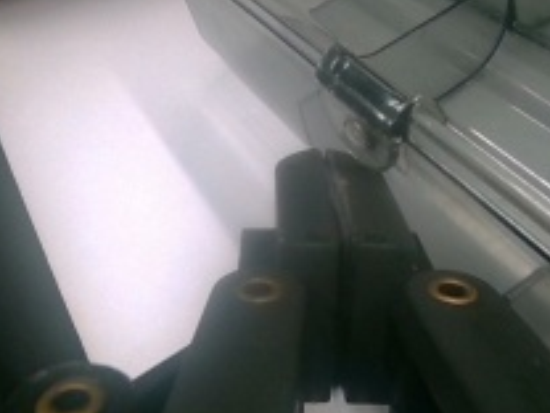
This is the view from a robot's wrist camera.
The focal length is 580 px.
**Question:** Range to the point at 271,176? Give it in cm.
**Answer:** The point at 271,176 sits about 14.7 cm away.

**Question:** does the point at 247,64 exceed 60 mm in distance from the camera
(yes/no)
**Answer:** Yes.

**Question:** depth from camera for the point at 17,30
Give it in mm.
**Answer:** Roughly 230 mm.

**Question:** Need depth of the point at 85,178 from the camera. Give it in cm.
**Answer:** 16.4 cm.

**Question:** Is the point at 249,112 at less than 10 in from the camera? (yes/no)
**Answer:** Yes.

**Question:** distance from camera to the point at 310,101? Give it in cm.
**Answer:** It's 10.6 cm away.

